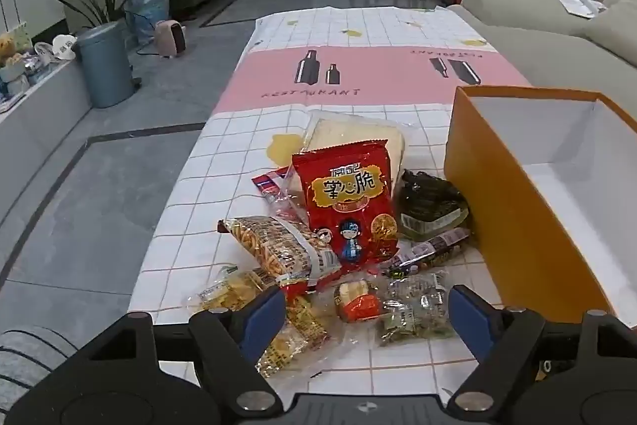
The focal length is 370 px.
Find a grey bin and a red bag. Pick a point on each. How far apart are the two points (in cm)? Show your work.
Grey bin: at (99, 48), depth ≈ 132.1 cm
Red bag: at (345, 180), depth ≈ 32.7 cm
Offset across the image ≈ 145.8 cm
Depth offset = 132.1 - 32.7 = 99.4 cm
Total distance = √(offset across the image² + depth offset²) = √(145.8² + 99.4²) = 176.5 cm
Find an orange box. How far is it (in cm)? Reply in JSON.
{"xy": [586, 216], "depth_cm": 38.8}
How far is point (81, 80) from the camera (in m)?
1.404
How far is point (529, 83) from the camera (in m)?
0.660
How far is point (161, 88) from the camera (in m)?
1.618
